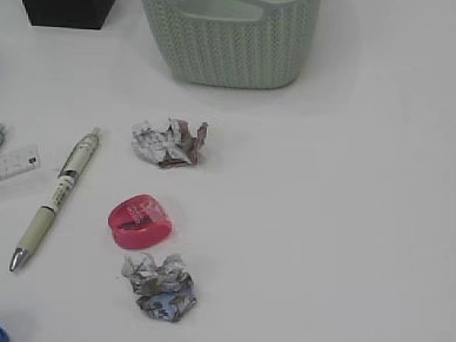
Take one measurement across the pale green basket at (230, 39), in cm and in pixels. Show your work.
Actual size ≈ 13.4 cm
Edge pixels: (155, 40), (310, 40)
Size in the image = 310 − 155 = 155 px
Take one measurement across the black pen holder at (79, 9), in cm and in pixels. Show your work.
Actual size ≈ 7.8 cm
Edge pixels: (26, 10), (108, 10)
Size in the image = 108 − 26 = 82 px
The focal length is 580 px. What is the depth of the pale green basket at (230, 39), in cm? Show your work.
Distance = focal length × actual size ÷ size in the image = 580 × 13.4 ÷ 155 = 50.1 cm
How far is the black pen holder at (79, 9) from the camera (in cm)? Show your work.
Distance = focal length × actual size ÷ size in the image = 580 × 7.8 ÷ 82 = 55.2 cm
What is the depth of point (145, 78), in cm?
54.0
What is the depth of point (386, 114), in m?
0.515
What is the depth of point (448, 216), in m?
0.441
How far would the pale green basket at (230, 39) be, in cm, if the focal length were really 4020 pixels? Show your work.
Distance = focal length × actual size ÷ size in the image = 4020 × 13.4 ÷ 155 = 347.5 cm
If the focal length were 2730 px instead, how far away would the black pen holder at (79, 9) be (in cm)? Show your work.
Distance = focal length × actual size ÷ size in the image = 2730 × 7.8 ÷ 82 = 259.7 cm
